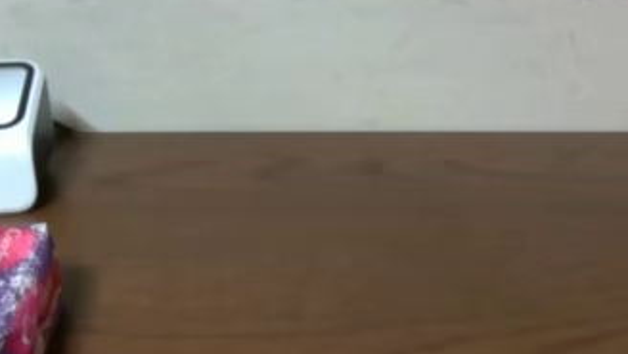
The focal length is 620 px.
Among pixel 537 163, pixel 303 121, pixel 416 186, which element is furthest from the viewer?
pixel 303 121

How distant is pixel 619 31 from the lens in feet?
1.973

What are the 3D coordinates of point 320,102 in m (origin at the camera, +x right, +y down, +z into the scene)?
(0.005, -0.071, 0.608)

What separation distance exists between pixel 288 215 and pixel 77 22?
0.271 metres

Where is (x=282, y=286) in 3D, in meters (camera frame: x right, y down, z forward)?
(-0.021, 0.070, 0.395)

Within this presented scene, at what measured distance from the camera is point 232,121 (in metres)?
0.611

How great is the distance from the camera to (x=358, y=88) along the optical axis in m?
0.605

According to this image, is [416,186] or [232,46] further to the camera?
[232,46]

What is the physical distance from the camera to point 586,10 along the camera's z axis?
59.0cm

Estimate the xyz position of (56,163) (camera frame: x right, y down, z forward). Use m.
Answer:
(-0.231, -0.012, 0.541)

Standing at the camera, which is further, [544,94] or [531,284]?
[544,94]

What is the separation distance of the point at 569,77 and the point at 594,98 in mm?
35

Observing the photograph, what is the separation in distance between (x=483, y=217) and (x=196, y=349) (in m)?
0.250

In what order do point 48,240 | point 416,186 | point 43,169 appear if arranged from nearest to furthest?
point 48,240 → point 43,169 → point 416,186

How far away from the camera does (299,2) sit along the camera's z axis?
56.5cm

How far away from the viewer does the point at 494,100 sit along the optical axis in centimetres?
62.1

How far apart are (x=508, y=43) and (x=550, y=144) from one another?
10.3cm

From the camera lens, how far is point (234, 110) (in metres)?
0.606

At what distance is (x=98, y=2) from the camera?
21.70 inches

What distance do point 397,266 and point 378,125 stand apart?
232 mm

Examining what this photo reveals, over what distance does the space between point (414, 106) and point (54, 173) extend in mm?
340

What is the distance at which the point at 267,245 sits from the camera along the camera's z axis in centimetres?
43.6

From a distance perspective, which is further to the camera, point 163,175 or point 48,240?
point 163,175
